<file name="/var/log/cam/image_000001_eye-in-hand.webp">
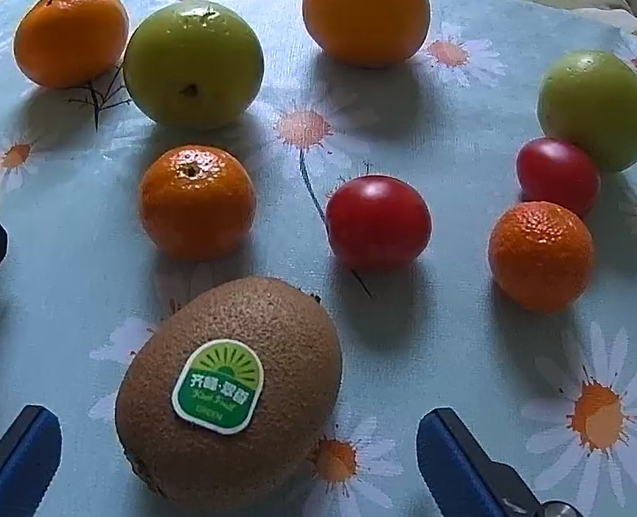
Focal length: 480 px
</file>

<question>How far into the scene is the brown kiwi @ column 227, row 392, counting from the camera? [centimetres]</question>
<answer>9.8 centimeters</answer>
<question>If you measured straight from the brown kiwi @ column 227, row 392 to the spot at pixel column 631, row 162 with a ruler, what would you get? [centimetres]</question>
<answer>17.7 centimeters</answer>
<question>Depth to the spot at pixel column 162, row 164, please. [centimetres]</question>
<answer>14.0 centimeters</answer>
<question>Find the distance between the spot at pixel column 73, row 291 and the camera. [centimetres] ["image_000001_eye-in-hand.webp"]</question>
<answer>14.9 centimeters</answer>
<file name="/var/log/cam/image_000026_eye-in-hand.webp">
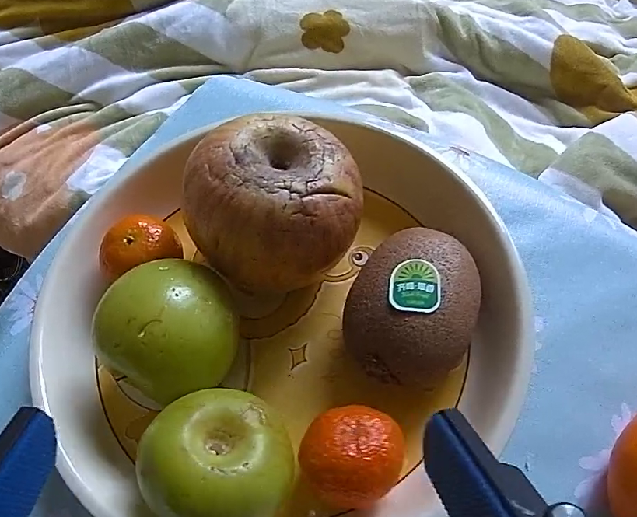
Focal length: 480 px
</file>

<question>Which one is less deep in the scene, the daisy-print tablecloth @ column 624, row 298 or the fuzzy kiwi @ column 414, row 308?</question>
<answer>the fuzzy kiwi</answer>
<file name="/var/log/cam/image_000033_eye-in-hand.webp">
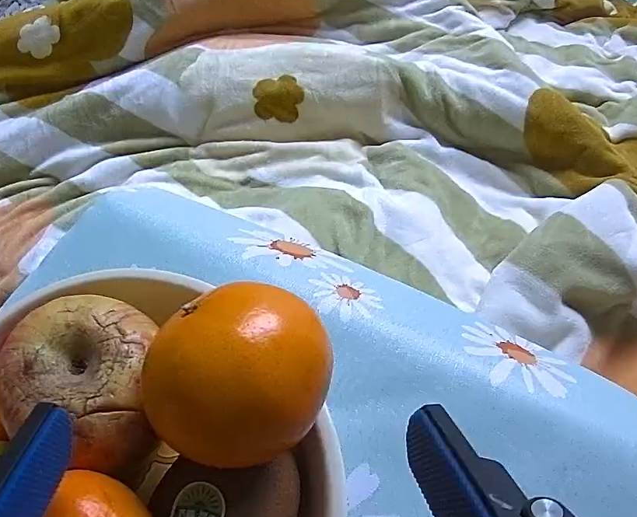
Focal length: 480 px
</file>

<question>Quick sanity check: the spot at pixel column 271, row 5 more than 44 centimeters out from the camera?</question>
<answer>yes</answer>
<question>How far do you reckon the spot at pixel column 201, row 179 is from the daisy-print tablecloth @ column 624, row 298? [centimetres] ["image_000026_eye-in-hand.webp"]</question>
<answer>20.2 centimeters</answer>
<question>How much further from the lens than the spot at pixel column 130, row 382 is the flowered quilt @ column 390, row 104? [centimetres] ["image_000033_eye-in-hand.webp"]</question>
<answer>39.7 centimeters</answer>
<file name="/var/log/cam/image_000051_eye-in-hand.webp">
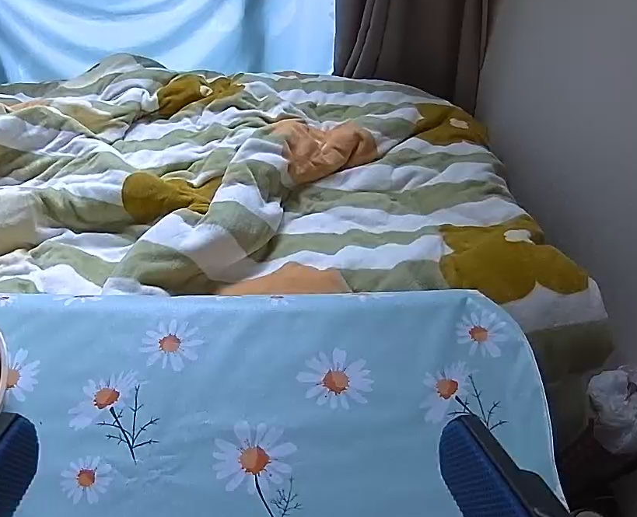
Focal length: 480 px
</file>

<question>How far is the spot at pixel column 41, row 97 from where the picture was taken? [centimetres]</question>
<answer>108.9 centimeters</answer>
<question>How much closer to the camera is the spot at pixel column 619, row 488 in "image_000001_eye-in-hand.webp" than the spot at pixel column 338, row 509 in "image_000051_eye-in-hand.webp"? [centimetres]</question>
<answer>19.0 centimeters</answer>
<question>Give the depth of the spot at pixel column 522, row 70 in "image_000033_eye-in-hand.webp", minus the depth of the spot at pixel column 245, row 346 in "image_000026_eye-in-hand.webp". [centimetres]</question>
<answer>32.4 centimeters</answer>
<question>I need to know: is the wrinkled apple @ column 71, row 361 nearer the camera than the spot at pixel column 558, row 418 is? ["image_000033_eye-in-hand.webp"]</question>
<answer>yes</answer>
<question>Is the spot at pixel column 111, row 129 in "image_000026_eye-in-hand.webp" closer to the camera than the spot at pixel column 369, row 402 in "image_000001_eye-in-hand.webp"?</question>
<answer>no</answer>
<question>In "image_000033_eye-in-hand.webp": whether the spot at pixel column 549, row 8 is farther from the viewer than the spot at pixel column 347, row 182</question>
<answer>yes</answer>
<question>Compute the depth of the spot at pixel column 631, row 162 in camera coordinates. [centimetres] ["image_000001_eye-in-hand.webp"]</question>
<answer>16.3 centimeters</answer>
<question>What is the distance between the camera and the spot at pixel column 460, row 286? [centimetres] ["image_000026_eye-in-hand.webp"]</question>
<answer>16.6 centimeters</answer>
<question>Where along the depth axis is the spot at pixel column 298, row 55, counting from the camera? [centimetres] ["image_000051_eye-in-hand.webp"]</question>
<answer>150.5 centimeters</answer>
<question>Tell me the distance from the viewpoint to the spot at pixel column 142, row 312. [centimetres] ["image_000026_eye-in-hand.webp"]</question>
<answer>14.9 centimeters</answer>
